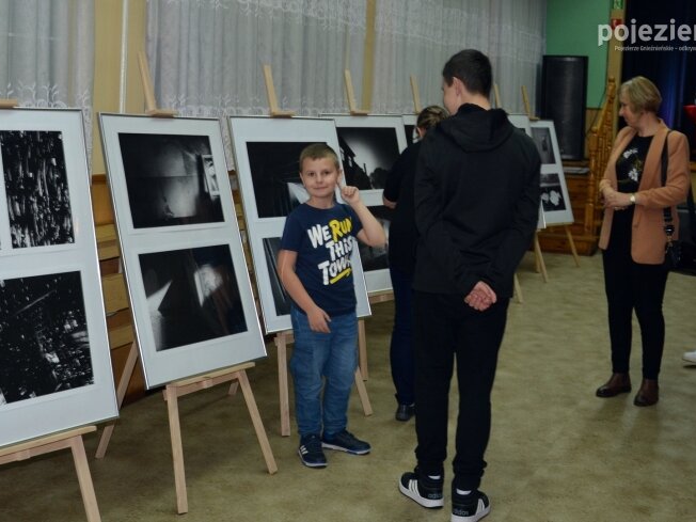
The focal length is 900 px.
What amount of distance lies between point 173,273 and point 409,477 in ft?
3.56

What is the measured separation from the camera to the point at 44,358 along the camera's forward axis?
2.60m

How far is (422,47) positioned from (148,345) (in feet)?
15.2

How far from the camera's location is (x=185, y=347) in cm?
307

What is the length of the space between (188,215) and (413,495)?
4.17 feet

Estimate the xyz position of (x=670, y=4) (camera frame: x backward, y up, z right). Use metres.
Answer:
(-10.80, 3.05, 3.85)

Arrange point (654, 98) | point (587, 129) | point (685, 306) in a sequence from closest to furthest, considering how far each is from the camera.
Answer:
1. point (654, 98)
2. point (685, 306)
3. point (587, 129)

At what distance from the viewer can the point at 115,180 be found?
10.0 ft

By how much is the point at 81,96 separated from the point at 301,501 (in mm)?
1936

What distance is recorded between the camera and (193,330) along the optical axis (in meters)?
3.12

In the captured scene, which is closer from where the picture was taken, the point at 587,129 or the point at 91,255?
the point at 91,255

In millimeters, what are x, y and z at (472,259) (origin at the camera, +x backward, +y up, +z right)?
(-2763, 3, 380)

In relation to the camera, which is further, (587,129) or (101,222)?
(587,129)

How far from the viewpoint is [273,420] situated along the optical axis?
157 inches

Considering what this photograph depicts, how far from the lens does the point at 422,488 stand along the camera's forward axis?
307 centimetres

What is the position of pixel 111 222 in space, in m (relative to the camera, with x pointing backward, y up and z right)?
(-4.11, 0.17, -1.08)

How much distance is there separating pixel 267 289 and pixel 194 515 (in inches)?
39.5

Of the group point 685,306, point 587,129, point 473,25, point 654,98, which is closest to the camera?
point 654,98

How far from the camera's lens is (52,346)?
2627 millimetres

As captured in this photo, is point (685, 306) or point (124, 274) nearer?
point (124, 274)

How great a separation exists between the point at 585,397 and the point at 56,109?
2816 mm

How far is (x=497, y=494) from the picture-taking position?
3.21 m

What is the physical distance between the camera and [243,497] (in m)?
3.12
